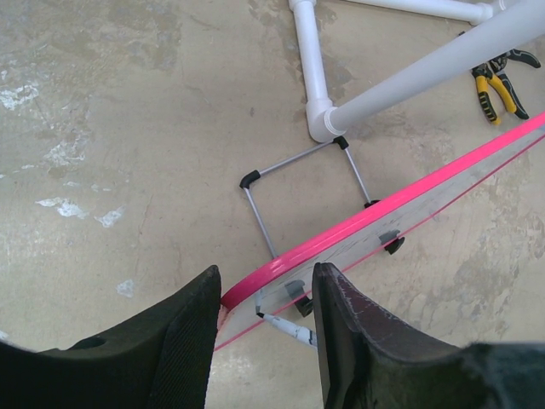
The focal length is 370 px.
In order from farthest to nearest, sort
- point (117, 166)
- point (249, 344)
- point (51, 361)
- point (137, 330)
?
point (249, 344)
point (117, 166)
point (137, 330)
point (51, 361)

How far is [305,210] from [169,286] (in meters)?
0.178

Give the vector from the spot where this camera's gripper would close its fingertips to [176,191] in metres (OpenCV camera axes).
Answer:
(-0.100, -0.039, 0.242)

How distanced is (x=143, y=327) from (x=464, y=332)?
56.8 cm

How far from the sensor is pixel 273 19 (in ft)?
1.493

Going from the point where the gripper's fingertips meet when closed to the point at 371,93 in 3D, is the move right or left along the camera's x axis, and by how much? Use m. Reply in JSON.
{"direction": "right", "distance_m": 0.095}

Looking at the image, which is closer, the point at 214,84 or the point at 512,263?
the point at 214,84

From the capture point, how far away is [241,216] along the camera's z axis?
0.414m

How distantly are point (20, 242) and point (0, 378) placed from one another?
352 mm

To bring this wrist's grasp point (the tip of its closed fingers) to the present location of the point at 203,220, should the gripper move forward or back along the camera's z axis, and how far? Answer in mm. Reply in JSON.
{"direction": "forward", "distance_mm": 249}

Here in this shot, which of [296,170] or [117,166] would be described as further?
[296,170]

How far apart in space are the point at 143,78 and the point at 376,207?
327 millimetres

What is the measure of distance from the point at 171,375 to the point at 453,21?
682mm

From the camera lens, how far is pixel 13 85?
34.4 centimetres

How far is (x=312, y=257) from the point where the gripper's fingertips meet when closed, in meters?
0.017

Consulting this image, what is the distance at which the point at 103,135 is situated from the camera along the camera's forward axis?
0.368 m

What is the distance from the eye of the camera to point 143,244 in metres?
0.372

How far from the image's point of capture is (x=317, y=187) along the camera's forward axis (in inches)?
17.89

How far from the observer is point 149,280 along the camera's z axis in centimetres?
37.1

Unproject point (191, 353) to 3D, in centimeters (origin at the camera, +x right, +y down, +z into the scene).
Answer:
(-2.2, 4.0, 10.0)

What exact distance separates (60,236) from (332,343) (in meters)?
0.318

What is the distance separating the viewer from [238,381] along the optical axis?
0.395 metres

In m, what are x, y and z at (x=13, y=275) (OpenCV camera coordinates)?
(-0.227, 0.062, 0.330)

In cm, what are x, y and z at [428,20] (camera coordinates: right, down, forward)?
(24.6, -29.0, 56.1)

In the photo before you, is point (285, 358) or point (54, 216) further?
point (285, 358)

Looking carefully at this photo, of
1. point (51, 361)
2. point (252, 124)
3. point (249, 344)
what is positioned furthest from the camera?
point (252, 124)

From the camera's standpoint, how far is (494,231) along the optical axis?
573 mm
